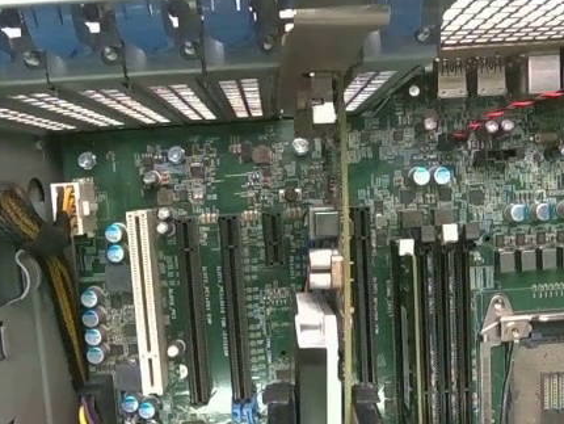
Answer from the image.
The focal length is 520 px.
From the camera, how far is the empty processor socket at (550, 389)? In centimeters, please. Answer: 25.1
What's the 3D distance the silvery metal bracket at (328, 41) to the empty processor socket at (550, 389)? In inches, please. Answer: 8.6
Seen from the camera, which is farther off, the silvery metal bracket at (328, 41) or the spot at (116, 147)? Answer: spot at (116, 147)
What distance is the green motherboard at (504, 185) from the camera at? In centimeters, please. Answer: 24.7
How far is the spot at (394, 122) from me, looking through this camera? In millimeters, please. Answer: 245
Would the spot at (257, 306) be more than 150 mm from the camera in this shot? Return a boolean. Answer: true
